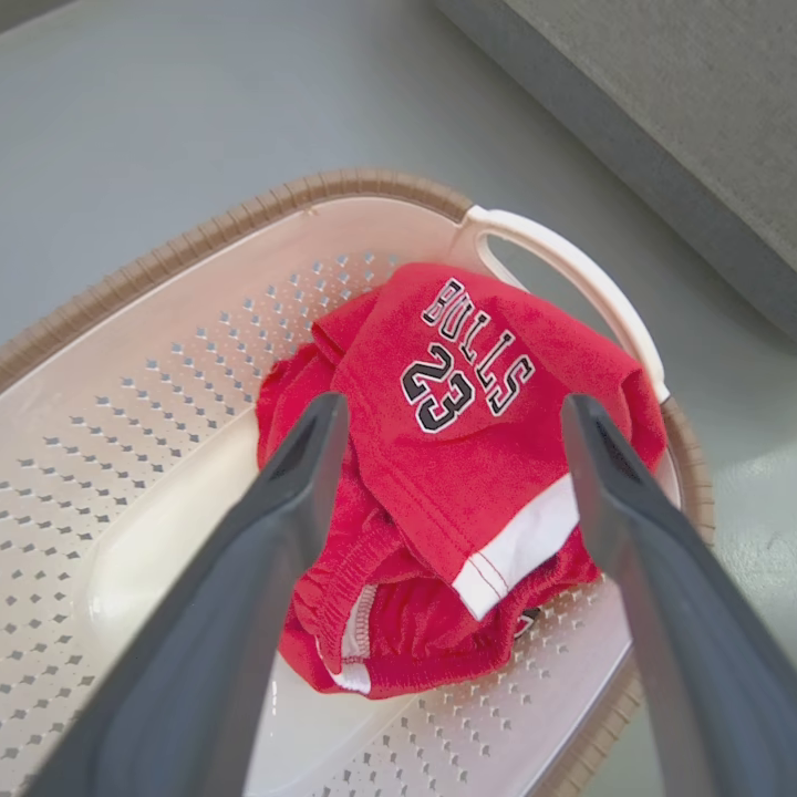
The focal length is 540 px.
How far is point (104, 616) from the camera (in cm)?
26.9
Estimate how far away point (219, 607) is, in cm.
6.5
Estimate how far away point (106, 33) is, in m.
0.384
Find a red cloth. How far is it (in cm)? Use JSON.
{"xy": [453, 358], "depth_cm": 21.8}
